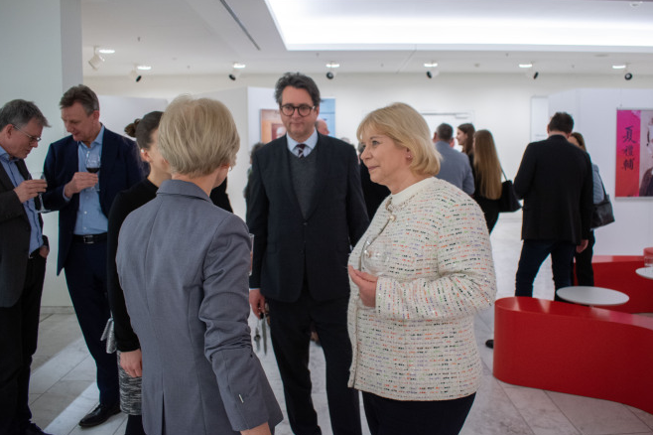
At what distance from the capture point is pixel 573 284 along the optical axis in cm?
523

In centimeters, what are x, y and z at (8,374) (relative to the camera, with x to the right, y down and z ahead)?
(-160, 79, 265)

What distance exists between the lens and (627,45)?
389 inches

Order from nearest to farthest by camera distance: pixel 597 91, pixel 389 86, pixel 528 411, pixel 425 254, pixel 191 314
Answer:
1. pixel 191 314
2. pixel 425 254
3. pixel 528 411
4. pixel 597 91
5. pixel 389 86

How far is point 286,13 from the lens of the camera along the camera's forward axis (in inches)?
339

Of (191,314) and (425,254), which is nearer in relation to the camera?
(191,314)

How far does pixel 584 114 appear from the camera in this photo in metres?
7.71

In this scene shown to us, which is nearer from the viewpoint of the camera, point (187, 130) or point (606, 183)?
point (187, 130)

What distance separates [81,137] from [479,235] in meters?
2.54

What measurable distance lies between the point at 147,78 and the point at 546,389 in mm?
12356

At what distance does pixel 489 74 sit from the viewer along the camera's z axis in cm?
1289

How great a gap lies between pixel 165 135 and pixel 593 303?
3.43 metres

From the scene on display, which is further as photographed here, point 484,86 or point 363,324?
point 484,86

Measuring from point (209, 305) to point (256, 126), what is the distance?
28.1 ft

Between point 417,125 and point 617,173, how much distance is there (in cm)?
740

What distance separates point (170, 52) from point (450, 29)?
531 centimetres

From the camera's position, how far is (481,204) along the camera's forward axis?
5.44 m

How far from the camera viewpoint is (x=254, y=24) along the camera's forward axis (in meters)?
7.50

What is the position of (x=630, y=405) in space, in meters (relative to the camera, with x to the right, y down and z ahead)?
(1.94, 1.20, 3.33)

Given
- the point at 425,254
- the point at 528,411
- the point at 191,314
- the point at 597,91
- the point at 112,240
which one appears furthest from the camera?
the point at 597,91

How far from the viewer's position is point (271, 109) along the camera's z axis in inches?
387

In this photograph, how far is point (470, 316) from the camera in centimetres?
158

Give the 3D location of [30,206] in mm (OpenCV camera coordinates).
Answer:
(-1637, -63, 2904)
